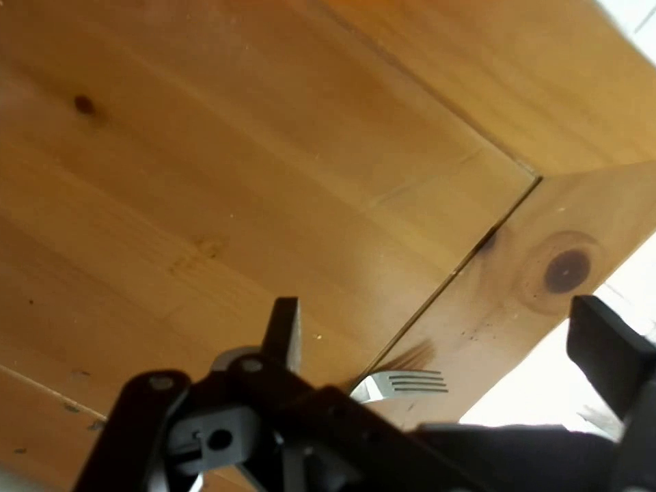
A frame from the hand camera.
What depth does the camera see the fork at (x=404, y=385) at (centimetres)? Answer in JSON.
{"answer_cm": 33.1}
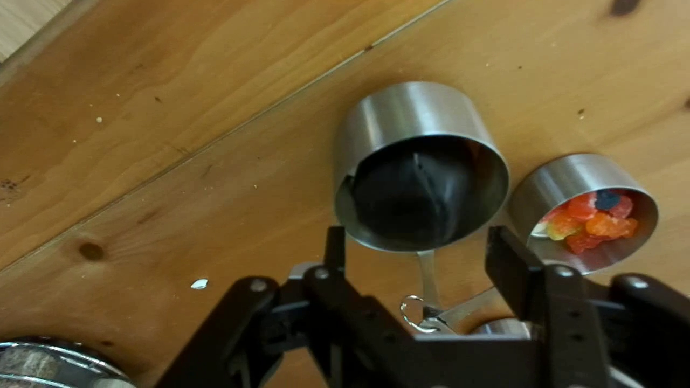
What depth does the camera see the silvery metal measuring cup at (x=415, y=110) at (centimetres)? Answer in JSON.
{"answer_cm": 18.1}
